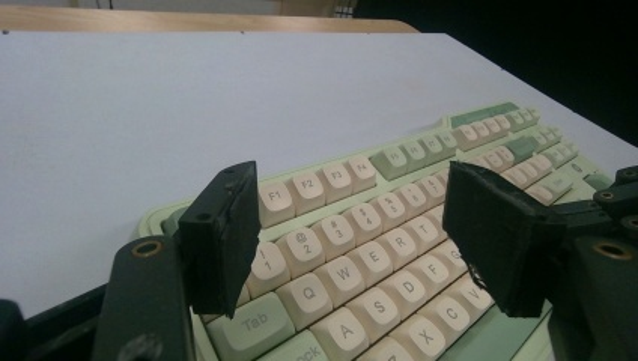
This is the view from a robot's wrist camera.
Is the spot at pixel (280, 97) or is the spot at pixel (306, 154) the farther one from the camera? The spot at pixel (280, 97)
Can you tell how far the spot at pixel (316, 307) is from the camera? 4.8 in
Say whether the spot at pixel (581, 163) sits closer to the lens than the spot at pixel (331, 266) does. No
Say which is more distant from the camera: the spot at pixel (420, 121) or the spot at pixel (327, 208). The spot at pixel (420, 121)
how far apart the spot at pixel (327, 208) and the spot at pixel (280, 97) 6.0 in
